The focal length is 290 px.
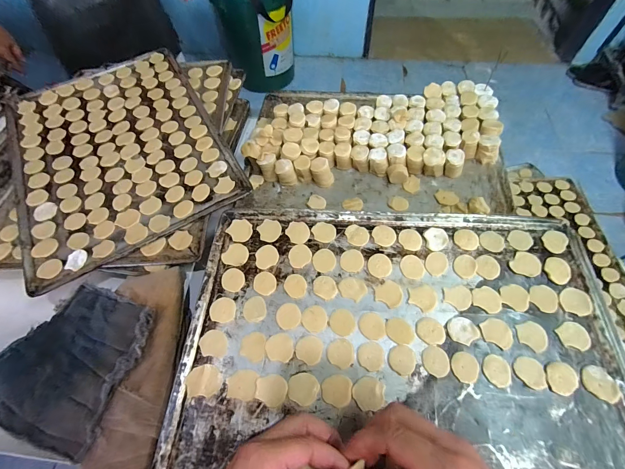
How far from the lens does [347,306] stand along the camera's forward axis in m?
0.35

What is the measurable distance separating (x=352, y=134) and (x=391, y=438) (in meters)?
0.45

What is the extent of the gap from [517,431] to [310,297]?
0.24 m

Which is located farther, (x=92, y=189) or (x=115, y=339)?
(x=92, y=189)

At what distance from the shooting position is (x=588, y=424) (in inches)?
11.22

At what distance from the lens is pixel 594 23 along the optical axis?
1.72 meters

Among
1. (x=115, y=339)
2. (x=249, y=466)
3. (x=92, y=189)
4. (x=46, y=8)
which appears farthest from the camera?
(x=46, y=8)

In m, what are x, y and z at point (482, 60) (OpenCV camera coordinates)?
(1.203, -1.231, 2.082)

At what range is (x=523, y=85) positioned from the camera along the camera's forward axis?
186.2 cm

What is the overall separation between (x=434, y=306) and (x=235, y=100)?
0.51 meters

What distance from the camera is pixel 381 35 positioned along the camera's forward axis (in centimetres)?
219.7

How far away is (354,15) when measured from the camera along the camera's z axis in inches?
72.34

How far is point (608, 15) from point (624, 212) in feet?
3.91

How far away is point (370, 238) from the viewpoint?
387mm

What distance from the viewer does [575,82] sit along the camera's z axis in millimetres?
1788

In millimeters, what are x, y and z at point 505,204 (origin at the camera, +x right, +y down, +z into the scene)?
(308, -48, 469)

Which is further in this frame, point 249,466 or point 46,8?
point 46,8

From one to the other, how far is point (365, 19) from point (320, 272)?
2.04 m

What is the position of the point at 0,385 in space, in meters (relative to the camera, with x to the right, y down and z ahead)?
(-0.371, 0.179, 0.349)

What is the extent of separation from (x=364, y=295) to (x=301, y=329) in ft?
0.28

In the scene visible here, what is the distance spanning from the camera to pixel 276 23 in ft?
5.14

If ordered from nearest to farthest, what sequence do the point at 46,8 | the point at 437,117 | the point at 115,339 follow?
the point at 115,339 → the point at 437,117 → the point at 46,8
